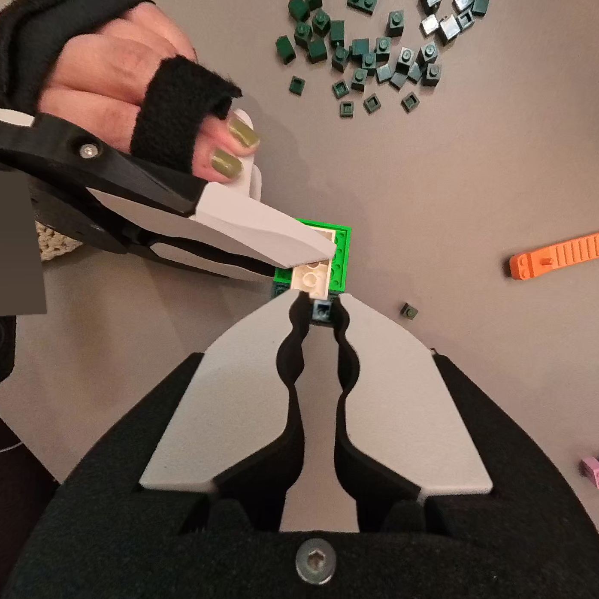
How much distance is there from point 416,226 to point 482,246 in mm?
45

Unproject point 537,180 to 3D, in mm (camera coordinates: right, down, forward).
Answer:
(150, -73, 212)

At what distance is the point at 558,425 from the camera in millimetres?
235

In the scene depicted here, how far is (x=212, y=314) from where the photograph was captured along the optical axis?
0.851 feet

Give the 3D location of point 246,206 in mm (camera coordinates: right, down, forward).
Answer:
(-19, -33, 131)

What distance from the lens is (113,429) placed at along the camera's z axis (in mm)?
74

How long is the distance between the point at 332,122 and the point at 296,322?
16.5 centimetres

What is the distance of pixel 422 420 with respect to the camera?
2.86 inches

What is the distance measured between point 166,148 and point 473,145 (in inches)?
7.16

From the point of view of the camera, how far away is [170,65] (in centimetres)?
13.0

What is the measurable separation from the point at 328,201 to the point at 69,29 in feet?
0.473

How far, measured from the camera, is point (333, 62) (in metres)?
0.213

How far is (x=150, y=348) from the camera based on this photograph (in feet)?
0.891

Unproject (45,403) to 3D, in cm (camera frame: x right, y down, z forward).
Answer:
(-20.8, 8.8, 29.4)

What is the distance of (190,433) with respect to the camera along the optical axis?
7.2cm

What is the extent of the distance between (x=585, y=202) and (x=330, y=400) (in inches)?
8.39

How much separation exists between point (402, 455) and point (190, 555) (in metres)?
0.040

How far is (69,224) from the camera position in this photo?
17.2 cm
